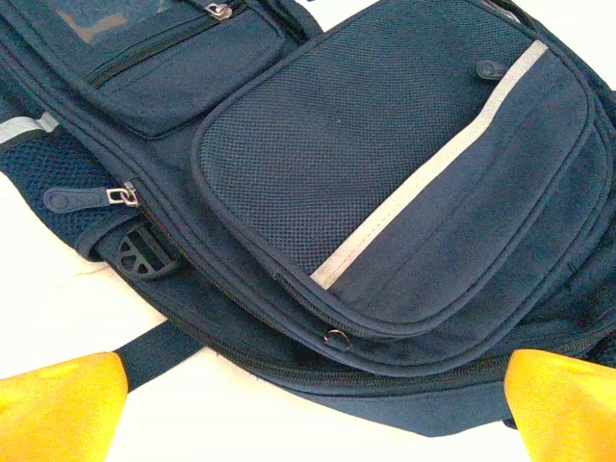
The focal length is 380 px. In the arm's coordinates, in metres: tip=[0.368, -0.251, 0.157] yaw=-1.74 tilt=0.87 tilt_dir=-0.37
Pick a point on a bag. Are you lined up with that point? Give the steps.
Bag: pixel (364, 207)
Going straight down, the gripper lands at: (270, 380)
Offset right in the picture ≈ 0.042 m
Offset up in the picture ≈ 0.080 m
Picture right, in the arm's axes = (cos(yaw), sin(yaw)) = (cos(-1.74), sin(-1.74)) = (-0.168, -0.986)
Picture up, in the arm's axes = (-sin(yaw), cos(yaw)) = (0.986, -0.168)
Move = offset right × picture right + offset up × picture up = 0.042 × (-0.168, -0.986) + 0.080 × (0.986, -0.168) = (0.072, -0.055) m
New position = tip + move = (0.368, -0.251) + (0.072, -0.055) = (0.440, -0.306) m
Distance to move = √(0.072² + (-0.055)²) = 0.091 m
Lined up (within 0.02 m)? 0.091 ≥ 0.02, so no
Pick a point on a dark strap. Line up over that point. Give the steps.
Dark strap: pixel (166, 346)
Going straight down, the gripper lands at: (270, 380)
Offset right in the picture ≈ -0.053 m
Offset up in the picture ≈ 0.018 m
Picture right, in the arm's axes = (cos(yaw), sin(yaw)) = (cos(-1.74), sin(-1.74)) = (-0.168, -0.986)
Picture up, in the arm's axes = (-sin(yaw), cos(yaw)) = (0.986, -0.168)
Move = offset right × picture right + offset up × picture up = -0.053 × (-0.168, -0.986) + 0.018 × (0.986, -0.168) = (0.027, 0.049) m
New position = tip + move = (0.368, -0.251) + (0.027, 0.049) = (0.395, -0.202) m
Distance to move = √(0.027² + 0.049²) = 0.056 m
Already lined up (within 0.02 m)? 0.056 ≥ 0.02, so no
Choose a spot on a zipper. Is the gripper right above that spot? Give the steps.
Zipper: pixel (218, 16)
Going straight down, the gripper lands at: (270, 380)
Offset right in the picture ≈ -0.040 m
Offset up in the picture ≈ 0.204 m
Picture right, in the arm's axes = (cos(yaw), sin(yaw)) = (cos(-1.74), sin(-1.74)) = (-0.168, -0.986)
Picture up, in the arm's axes = (-sin(yaw), cos(yaw)) = (0.986, -0.168)
Move = offset right × picture right + offset up × picture up = -0.040 × (-0.168, -0.986) + 0.204 × (0.986, -0.168) = (0.208, 0.005) m
New position = tip + move = (0.368, -0.251) + (0.208, 0.005) = (0.576, -0.246) m
Distance to move = √(0.208² + 0.005²) = 0.208 m
Lined up (within 0.02 m)? 0.208 ≥ 0.02, so no
